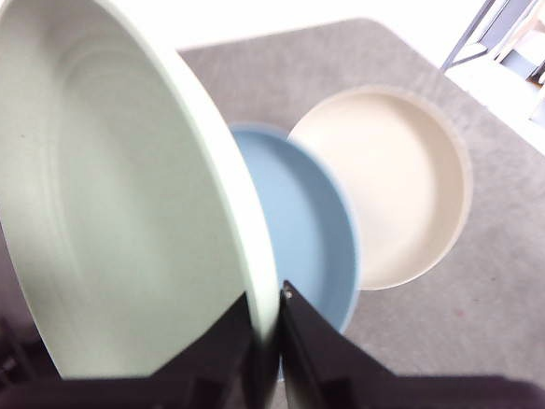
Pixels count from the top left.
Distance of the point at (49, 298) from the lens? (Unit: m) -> 0.21 m or so.
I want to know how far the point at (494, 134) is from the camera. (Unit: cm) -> 77 cm.
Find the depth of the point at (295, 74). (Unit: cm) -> The depth is 69 cm.
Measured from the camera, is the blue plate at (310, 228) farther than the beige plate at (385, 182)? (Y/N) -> N
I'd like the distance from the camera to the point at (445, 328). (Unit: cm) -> Maybe 48 cm.
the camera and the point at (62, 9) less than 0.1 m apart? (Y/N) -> N
